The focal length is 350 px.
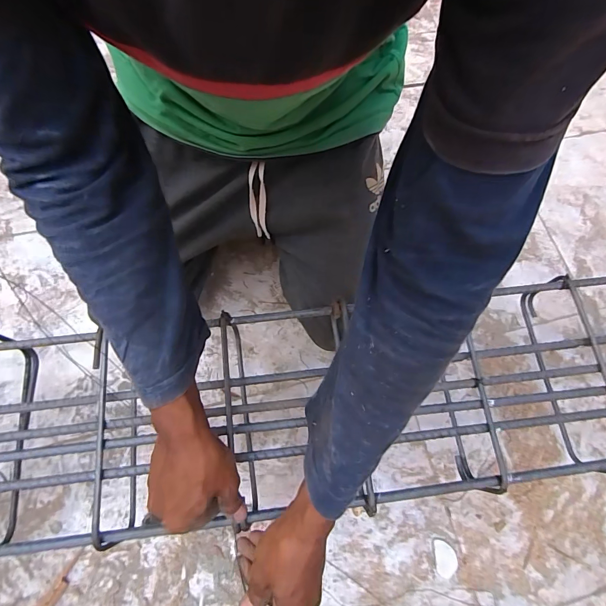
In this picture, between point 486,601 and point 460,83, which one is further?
point 486,601

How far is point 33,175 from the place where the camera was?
23.4cm

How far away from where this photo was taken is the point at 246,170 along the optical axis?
454 millimetres

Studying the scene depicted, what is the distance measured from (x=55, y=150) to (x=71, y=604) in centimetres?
60.4

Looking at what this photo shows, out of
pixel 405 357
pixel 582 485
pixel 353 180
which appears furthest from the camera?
pixel 582 485

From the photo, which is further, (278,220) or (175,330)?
(278,220)

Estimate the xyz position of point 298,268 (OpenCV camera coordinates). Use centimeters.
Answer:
(-0.7, -5.0, 51.1)

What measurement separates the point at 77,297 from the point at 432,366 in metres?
0.63

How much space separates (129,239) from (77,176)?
0.05 m

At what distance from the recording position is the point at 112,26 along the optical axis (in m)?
0.21

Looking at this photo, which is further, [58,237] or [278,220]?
[278,220]

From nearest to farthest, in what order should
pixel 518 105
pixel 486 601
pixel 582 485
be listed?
pixel 518 105 < pixel 486 601 < pixel 582 485

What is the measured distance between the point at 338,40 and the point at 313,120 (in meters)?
0.22

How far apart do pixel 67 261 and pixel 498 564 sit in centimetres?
68.8

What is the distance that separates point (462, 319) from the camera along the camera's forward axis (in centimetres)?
22.7

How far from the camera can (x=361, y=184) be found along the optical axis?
462 mm

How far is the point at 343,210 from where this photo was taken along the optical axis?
475 mm

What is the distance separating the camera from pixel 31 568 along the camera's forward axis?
1.640 ft

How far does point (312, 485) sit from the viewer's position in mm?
297

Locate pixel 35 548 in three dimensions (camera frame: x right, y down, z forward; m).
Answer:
(-0.274, 0.251, 0.358)

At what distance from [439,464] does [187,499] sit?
436 mm

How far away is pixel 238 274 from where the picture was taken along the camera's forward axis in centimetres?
66.2

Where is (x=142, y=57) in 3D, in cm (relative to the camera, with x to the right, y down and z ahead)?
(-10.7, -16.4, 23.3)
